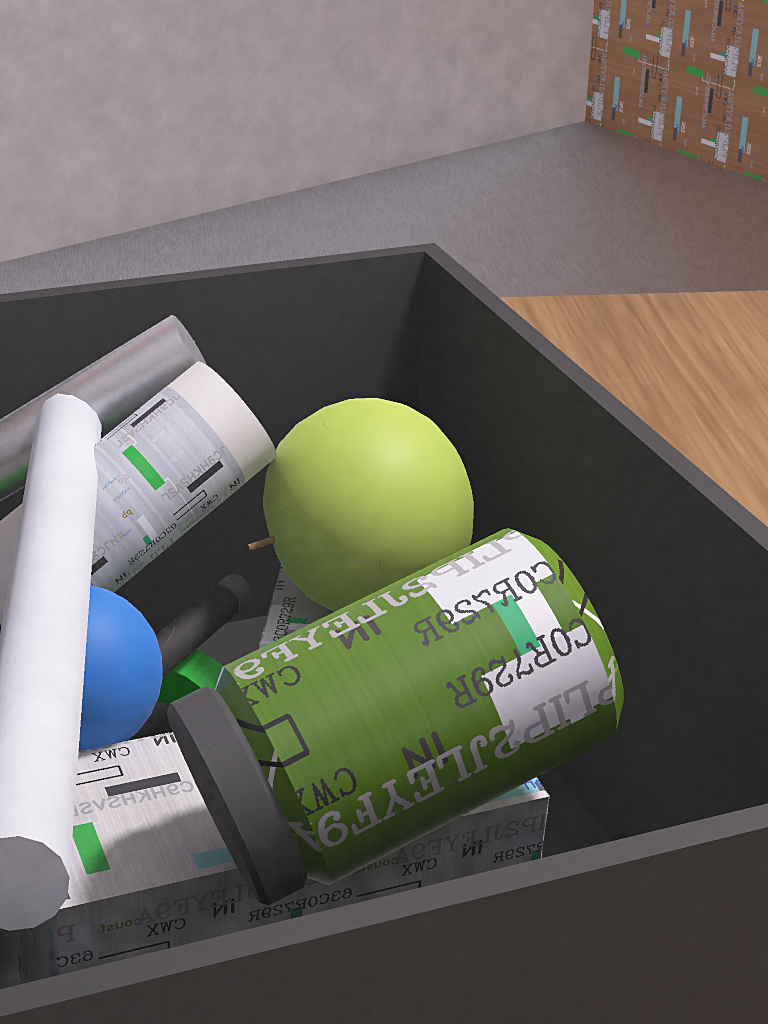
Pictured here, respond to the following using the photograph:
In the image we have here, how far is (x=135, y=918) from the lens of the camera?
1.835 ft

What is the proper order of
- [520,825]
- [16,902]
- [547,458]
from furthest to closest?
[547,458]
[520,825]
[16,902]

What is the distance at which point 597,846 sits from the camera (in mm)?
457

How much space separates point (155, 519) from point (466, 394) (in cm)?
17.2

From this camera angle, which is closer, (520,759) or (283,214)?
(520,759)

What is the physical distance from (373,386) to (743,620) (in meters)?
0.268

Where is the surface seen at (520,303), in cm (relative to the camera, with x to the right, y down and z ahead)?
(8.7, -13.3, 120.9)

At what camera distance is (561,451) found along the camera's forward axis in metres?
0.713

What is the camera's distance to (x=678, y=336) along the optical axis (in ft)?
3.834

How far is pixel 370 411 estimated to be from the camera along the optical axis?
27.32 inches

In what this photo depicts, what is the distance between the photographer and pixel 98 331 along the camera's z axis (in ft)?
2.522

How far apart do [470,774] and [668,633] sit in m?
0.151

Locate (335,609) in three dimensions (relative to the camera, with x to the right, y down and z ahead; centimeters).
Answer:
(-1.8, 3.6, 70.5)

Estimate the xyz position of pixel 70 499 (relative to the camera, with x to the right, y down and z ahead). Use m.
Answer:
(-0.103, -0.004, 0.622)

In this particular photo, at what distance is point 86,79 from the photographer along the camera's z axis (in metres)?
3.207

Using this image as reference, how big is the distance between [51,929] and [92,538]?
0.420 feet

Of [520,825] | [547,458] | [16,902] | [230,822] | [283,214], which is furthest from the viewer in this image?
[283,214]

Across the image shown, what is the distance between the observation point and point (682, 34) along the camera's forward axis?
12.360 ft

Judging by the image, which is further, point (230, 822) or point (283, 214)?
point (283, 214)

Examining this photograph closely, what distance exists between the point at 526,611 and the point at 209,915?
0.137 m

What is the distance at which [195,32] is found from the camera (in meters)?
3.313

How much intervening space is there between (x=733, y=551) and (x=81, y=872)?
0.226m
